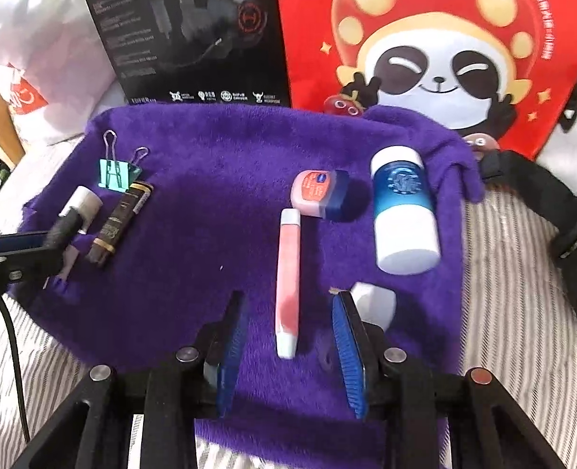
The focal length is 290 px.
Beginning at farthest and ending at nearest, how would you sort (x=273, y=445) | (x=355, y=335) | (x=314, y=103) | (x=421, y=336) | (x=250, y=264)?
1. (x=314, y=103)
2. (x=250, y=264)
3. (x=421, y=336)
4. (x=273, y=445)
5. (x=355, y=335)

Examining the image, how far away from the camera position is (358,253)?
0.573ft

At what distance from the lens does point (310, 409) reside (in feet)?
0.44

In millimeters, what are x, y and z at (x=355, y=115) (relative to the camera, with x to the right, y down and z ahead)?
(53, -94, 214)

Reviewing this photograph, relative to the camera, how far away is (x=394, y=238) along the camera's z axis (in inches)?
5.60

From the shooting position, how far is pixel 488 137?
0.18 metres

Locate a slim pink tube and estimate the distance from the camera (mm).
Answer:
(288,282), 155 mm

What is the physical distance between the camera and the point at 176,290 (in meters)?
0.17

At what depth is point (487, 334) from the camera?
142mm

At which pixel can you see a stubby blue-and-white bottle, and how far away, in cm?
(402, 211), 14.8 cm

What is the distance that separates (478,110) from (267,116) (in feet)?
0.53

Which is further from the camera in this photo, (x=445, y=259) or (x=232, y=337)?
(x=445, y=259)

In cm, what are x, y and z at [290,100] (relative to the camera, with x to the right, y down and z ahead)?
(0.1, -12.0, 24.3)

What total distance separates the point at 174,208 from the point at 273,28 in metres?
0.16

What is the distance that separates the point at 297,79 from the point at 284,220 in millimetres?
120

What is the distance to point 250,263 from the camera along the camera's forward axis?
0.590ft

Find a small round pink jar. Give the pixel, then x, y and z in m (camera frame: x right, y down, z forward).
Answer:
(320, 194), at (0.019, -0.024, 0.177)

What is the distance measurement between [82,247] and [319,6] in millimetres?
257

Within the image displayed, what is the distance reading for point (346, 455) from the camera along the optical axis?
0.376ft

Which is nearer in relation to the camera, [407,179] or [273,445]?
[273,445]
